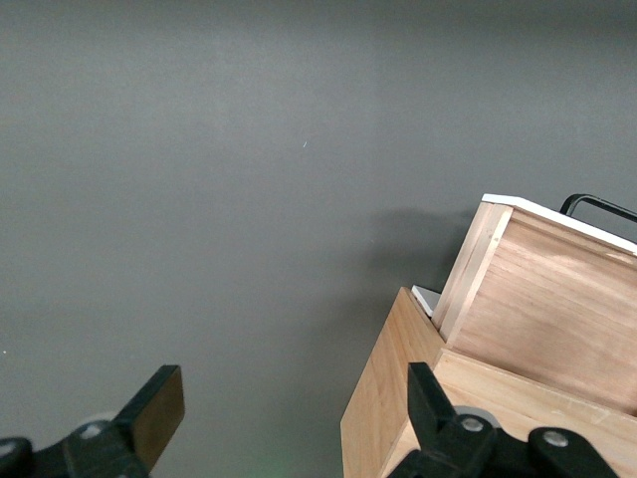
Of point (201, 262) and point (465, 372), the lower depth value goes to point (465, 372).
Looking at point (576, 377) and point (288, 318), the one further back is point (288, 318).
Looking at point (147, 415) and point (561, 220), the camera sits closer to point (147, 415).
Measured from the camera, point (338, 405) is 63.4 centimetres away.
